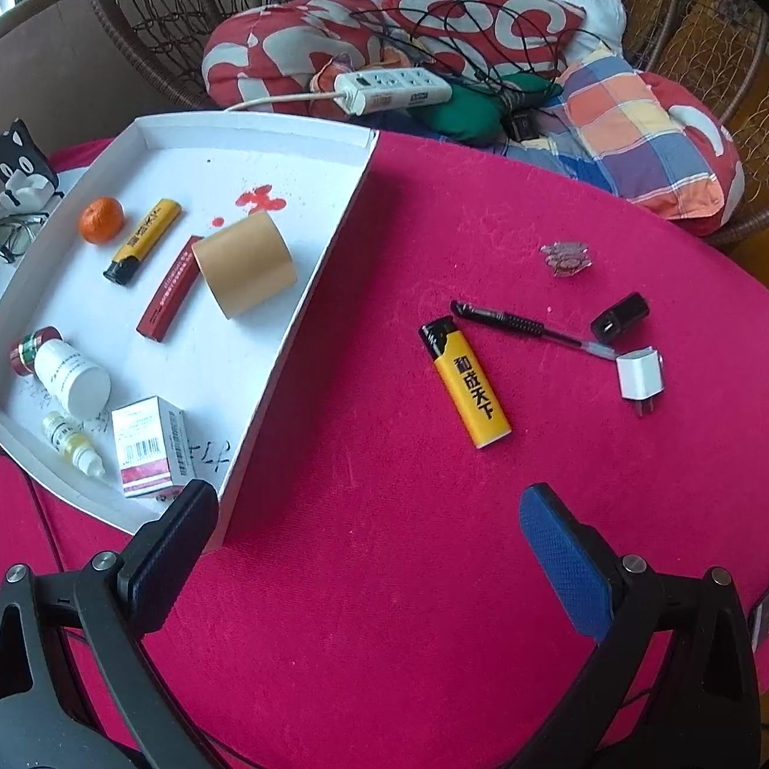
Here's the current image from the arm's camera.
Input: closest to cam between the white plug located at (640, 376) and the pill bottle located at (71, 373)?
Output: pill bottle
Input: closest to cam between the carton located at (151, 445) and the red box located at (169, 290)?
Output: carton
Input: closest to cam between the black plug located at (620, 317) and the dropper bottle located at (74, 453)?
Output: dropper bottle
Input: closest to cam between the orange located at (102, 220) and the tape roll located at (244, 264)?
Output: tape roll
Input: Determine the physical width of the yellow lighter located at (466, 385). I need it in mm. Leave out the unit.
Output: 25
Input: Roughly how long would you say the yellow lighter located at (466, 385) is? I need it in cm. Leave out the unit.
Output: 8.1
